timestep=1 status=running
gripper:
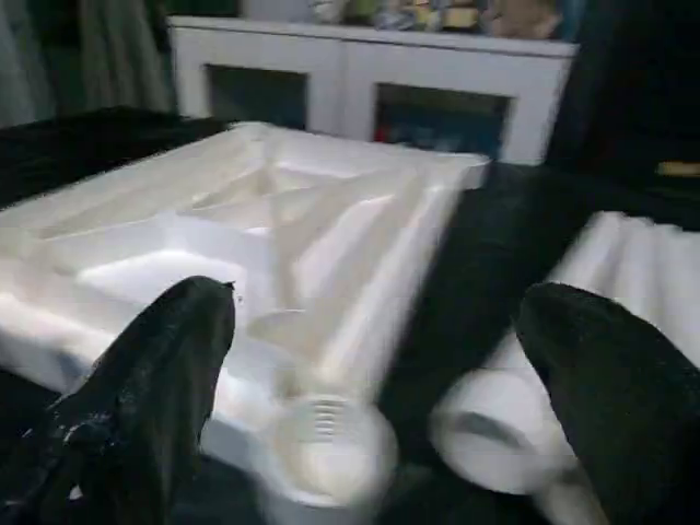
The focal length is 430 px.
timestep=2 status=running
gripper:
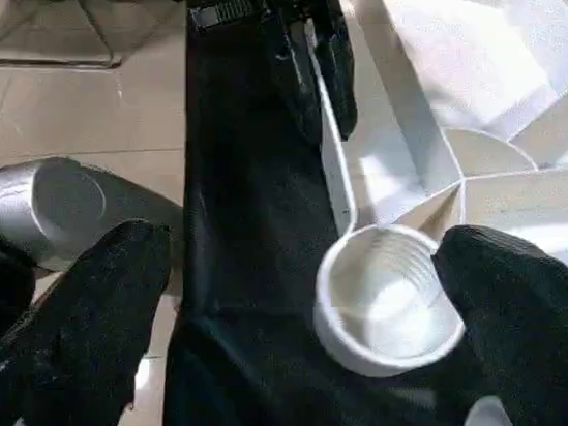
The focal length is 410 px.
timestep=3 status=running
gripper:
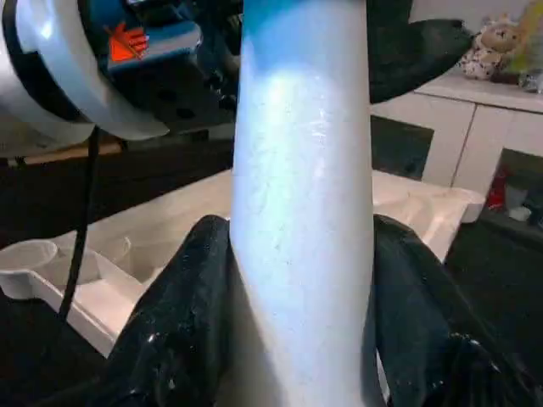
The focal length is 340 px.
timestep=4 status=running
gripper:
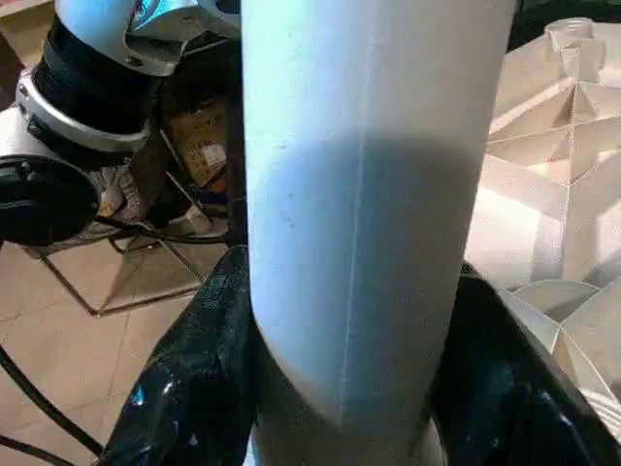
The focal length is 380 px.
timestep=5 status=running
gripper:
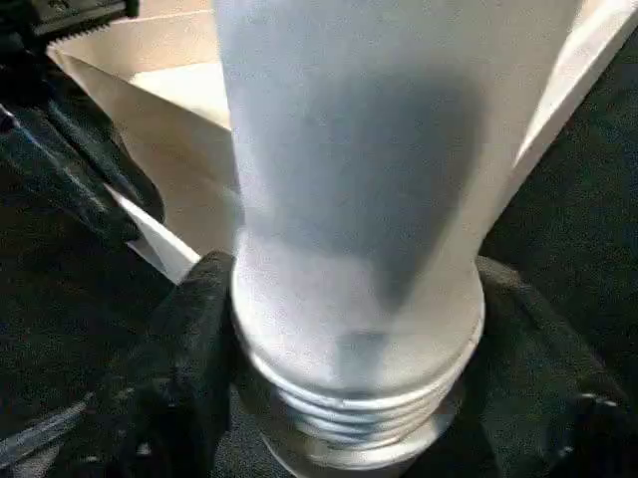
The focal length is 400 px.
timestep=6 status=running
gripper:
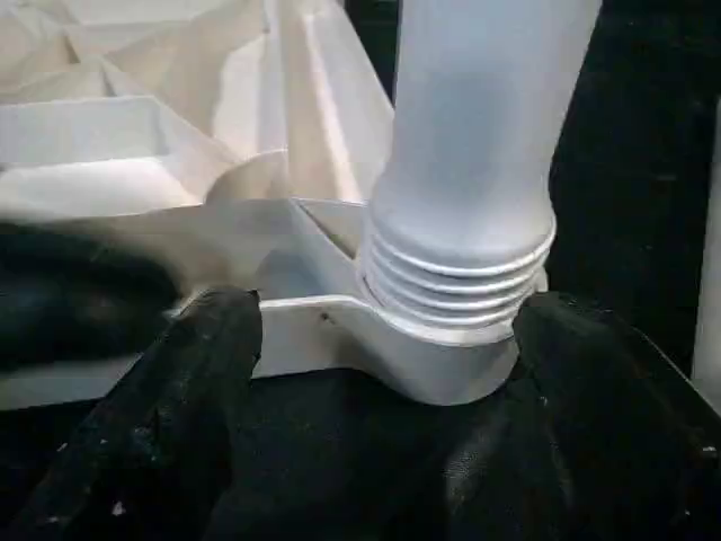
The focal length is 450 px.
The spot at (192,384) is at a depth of 6.3 cm.
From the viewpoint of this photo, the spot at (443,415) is 15.7 cm away.
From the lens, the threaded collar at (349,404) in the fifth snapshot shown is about 6.9 cm away.
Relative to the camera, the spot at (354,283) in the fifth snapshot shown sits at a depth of 5.9 cm.
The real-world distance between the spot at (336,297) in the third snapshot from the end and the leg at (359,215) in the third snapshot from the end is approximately 1.5 cm.
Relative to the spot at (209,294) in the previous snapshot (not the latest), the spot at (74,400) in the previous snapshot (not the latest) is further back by 5.4 cm.
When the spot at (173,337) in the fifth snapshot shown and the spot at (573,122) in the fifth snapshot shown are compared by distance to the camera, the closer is the spot at (173,337) in the fifth snapshot shown.
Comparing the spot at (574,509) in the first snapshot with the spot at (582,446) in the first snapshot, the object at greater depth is the spot at (574,509) in the first snapshot.
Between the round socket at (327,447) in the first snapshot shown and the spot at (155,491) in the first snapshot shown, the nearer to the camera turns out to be the spot at (155,491) in the first snapshot shown.
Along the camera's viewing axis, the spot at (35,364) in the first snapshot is 27.4 cm out.
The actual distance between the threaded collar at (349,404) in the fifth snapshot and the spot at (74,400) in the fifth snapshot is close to 10.9 cm.
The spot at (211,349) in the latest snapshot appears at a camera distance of 7.0 cm.
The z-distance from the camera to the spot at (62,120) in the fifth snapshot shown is 14.9 cm.
